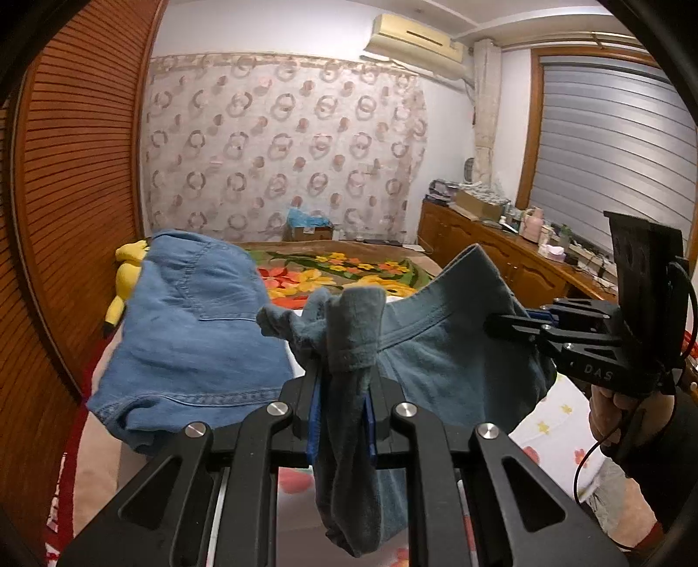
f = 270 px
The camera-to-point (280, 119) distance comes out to 162 centimeters.
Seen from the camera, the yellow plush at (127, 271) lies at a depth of 71 centimeters.
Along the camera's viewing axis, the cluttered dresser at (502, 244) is 146 centimeters out.
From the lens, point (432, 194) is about 215 centimeters away.
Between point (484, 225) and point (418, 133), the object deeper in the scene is point (418, 133).
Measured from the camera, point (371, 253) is 148 centimeters away.
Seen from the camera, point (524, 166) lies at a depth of 153 centimeters.
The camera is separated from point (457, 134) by 196 centimeters.
